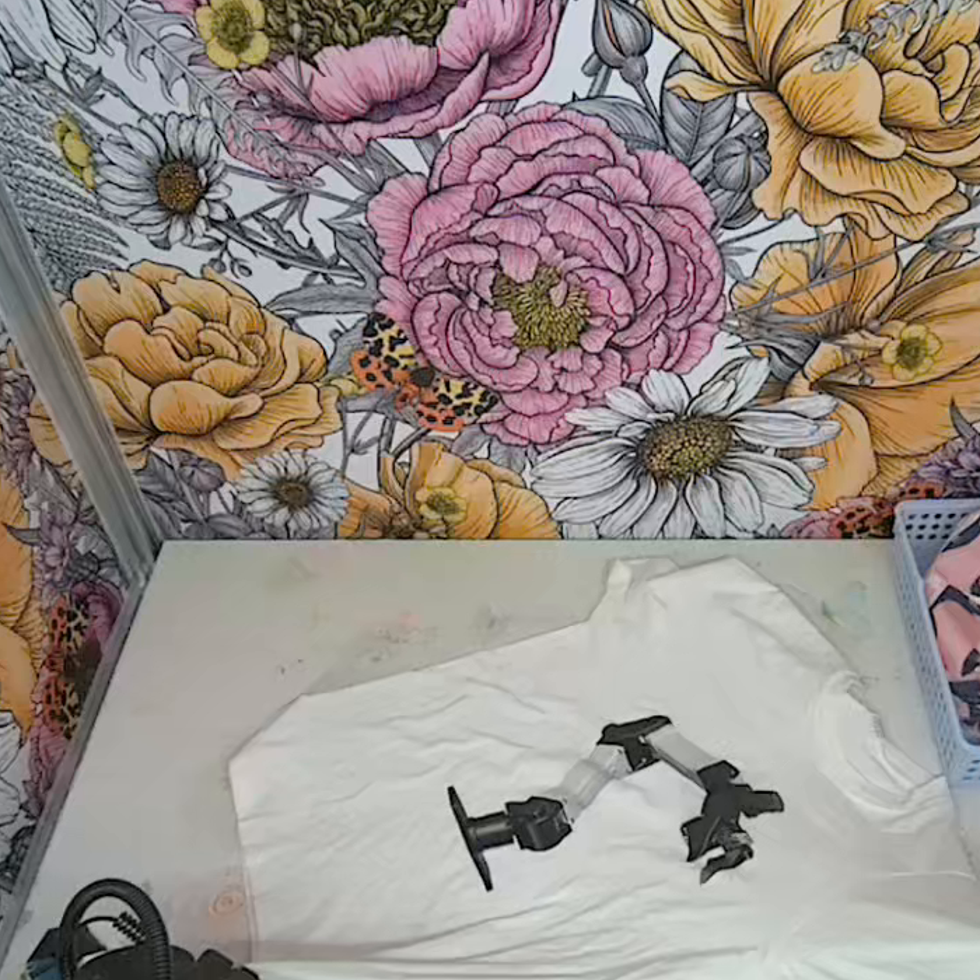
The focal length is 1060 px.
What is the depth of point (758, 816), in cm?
98.6
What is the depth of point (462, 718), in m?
1.107
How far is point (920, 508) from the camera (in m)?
1.191
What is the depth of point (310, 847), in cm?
99.4
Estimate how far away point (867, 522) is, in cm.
126.7
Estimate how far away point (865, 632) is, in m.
1.160
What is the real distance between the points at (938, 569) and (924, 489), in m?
0.154
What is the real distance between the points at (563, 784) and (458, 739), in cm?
12.2
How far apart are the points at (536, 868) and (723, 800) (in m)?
0.187
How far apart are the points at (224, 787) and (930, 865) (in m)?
0.661
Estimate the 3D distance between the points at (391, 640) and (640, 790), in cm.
33.2
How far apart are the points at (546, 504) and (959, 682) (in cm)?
49.7
